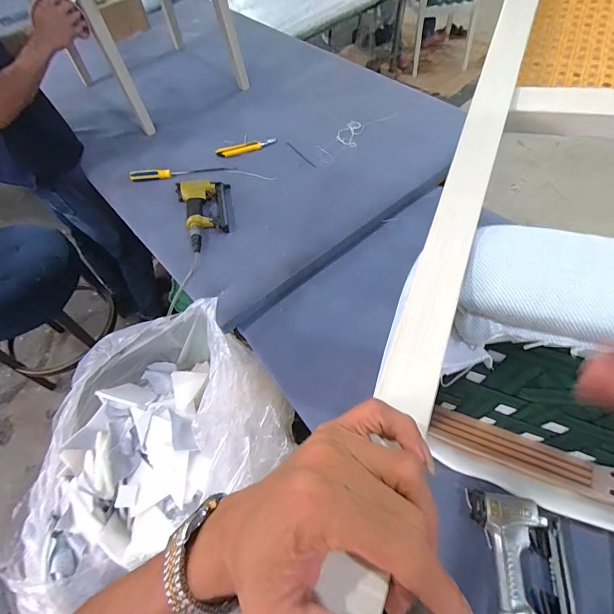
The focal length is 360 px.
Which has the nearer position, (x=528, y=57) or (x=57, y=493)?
(x=528, y=57)

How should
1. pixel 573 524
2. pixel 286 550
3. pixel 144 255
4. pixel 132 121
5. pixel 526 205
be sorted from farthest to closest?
1. pixel 526 205
2. pixel 144 255
3. pixel 132 121
4. pixel 573 524
5. pixel 286 550

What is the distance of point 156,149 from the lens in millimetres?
1132

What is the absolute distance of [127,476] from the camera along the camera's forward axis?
3.287 feet

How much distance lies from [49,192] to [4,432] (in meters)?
1.09

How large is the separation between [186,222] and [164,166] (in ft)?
0.99

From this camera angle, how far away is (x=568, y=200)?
6.881 feet

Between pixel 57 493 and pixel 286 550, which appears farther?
pixel 57 493

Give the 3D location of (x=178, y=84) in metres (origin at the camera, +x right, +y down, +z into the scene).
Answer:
(-0.469, -0.811, 1.311)

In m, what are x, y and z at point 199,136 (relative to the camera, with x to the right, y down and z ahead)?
(-0.345, -0.544, 1.151)

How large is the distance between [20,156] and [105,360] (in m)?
0.62

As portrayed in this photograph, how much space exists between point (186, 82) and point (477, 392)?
55.90 inches

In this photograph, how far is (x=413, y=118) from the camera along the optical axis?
108.8 centimetres

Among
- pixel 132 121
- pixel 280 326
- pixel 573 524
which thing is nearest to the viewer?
pixel 573 524

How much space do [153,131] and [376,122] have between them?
72.7cm

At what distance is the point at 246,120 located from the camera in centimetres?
122.7

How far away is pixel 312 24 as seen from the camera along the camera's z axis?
73.81 inches

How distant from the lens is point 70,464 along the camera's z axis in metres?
1.06

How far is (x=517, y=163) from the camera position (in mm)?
2094

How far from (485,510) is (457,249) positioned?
0.48 metres

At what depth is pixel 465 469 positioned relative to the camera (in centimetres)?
62.8

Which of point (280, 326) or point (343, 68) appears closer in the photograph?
point (280, 326)

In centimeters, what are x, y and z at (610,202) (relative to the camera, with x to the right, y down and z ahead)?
(173.3, -59.6, 205.3)
